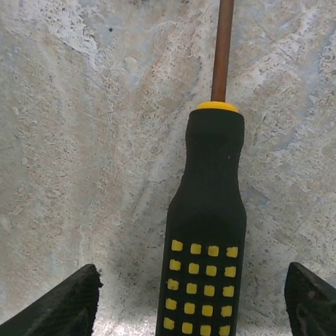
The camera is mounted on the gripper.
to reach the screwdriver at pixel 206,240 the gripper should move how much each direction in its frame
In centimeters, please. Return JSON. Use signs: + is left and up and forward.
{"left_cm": 0, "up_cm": 2, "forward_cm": -1}
